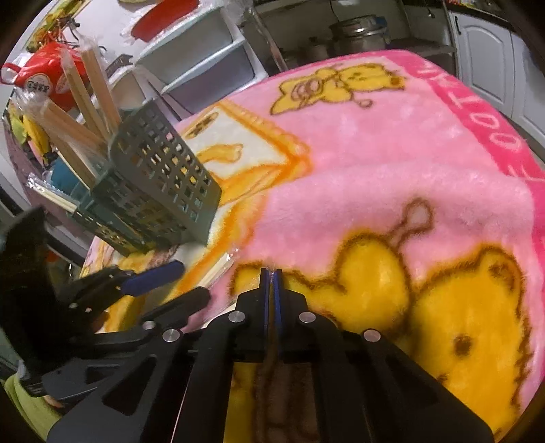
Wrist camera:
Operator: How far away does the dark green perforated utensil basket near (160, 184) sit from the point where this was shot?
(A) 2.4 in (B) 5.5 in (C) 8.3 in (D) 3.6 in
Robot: (B)
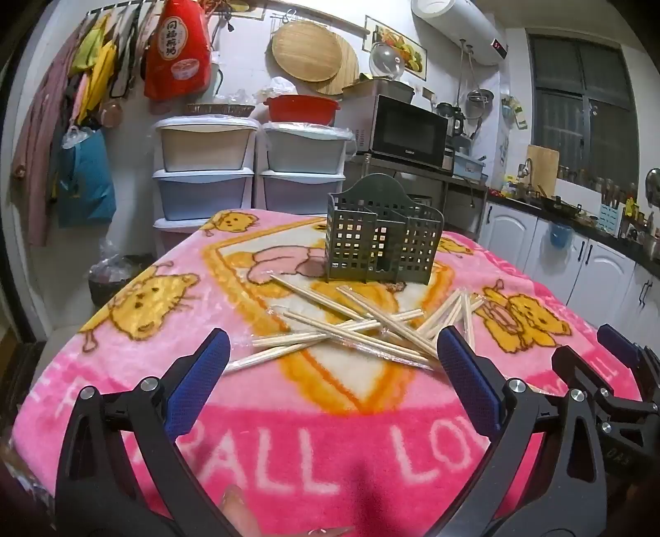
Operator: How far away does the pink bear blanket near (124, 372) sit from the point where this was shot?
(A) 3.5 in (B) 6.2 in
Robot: (B)
